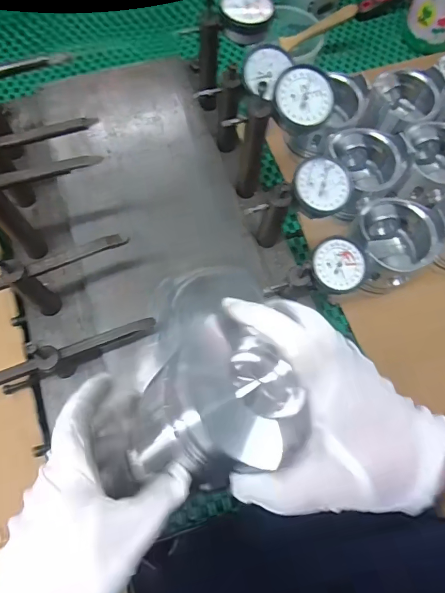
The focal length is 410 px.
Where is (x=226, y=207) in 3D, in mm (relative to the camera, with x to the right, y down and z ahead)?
(5, -100, 460)

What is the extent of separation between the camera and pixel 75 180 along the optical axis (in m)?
0.46

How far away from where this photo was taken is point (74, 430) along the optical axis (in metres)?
0.26

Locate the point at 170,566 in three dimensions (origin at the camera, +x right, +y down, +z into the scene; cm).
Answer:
(-3.5, 17.9, 27.8)

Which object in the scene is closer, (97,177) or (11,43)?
(97,177)

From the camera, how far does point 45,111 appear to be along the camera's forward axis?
50.2 cm

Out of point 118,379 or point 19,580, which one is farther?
point 118,379

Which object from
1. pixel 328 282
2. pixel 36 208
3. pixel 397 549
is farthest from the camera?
pixel 36 208

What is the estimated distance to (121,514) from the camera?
234mm

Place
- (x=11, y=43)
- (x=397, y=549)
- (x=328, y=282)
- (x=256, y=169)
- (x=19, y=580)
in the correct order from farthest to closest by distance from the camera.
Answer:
(x=11, y=43), (x=256, y=169), (x=328, y=282), (x=397, y=549), (x=19, y=580)

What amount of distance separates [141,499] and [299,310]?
0.15 meters

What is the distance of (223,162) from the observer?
47.6 centimetres

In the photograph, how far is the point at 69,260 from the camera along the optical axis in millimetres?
350

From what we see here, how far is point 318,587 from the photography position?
280 millimetres

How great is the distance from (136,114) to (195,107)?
7.2cm

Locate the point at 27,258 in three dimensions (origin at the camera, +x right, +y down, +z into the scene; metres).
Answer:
(-0.212, -0.042, 0.447)

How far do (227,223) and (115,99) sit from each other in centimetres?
21.3

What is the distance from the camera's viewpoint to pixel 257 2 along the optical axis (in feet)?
1.33

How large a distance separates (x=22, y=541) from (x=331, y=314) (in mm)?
451

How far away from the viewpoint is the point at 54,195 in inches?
18.28

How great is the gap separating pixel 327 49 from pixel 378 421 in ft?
2.59

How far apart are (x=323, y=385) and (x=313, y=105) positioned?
0.25 m

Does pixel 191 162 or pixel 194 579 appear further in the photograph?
pixel 191 162
